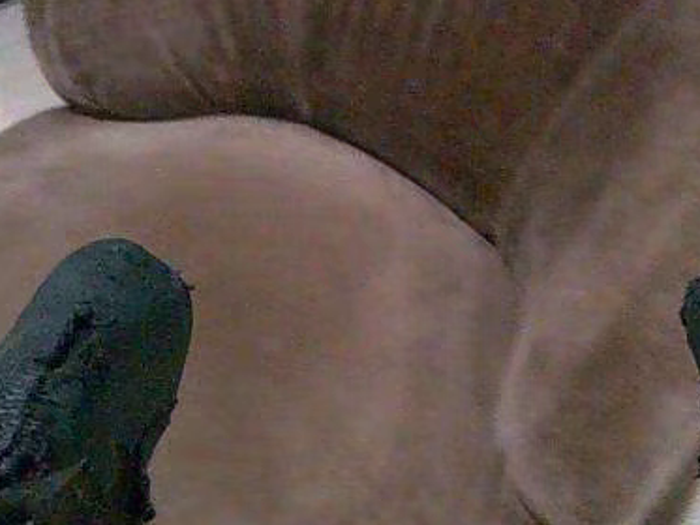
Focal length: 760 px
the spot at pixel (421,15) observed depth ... 737 mm
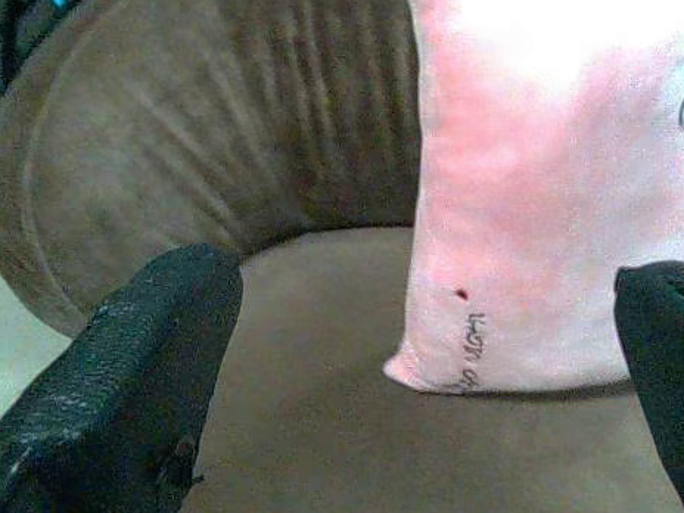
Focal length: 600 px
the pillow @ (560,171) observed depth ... 381 mm
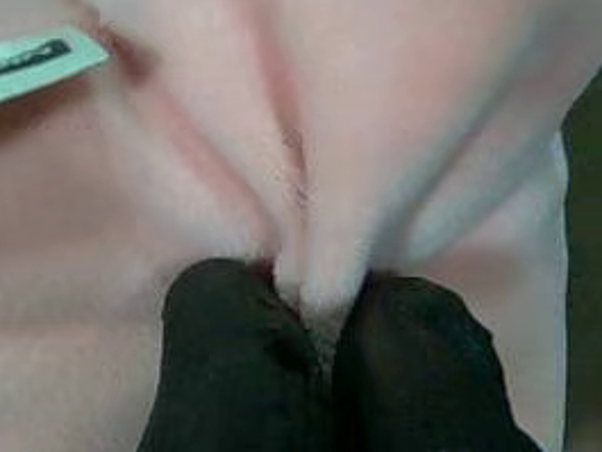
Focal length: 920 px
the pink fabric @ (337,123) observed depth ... 95 mm
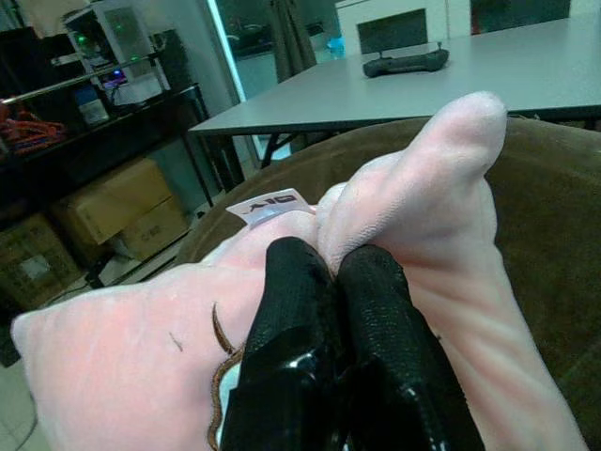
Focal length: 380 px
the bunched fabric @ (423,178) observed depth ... 89 mm
